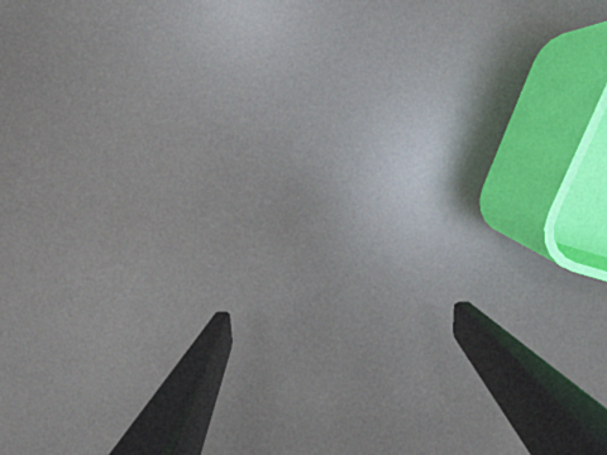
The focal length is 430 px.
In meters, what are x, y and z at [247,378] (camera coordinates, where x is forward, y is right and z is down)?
(0.233, -0.031, 0.082)

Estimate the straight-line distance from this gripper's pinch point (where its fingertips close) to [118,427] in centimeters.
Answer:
17.2

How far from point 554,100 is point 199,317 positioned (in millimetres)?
190

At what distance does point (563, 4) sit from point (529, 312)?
150 mm

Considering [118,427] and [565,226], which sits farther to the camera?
[118,427]

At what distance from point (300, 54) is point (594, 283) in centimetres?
19.2

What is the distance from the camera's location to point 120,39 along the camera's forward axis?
18.7 centimetres

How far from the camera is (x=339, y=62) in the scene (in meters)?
0.194

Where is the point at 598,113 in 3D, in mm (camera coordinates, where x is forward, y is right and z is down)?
(150, 103, -40)

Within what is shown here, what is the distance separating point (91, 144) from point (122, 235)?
45mm

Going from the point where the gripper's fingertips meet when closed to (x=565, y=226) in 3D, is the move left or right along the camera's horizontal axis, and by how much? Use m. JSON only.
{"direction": "right", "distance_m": 0.119}

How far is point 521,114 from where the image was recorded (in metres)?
0.195

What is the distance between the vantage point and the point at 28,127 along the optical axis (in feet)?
0.639

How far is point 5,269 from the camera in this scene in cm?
21.1

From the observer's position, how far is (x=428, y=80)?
0.197m

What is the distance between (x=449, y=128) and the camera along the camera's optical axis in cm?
20.3

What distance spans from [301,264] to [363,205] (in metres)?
0.043

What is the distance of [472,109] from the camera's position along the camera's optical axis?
202mm

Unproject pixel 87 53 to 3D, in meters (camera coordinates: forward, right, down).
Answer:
(0.188, -0.095, -0.076)

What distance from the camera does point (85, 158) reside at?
7.85 inches

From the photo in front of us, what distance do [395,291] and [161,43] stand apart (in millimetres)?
163
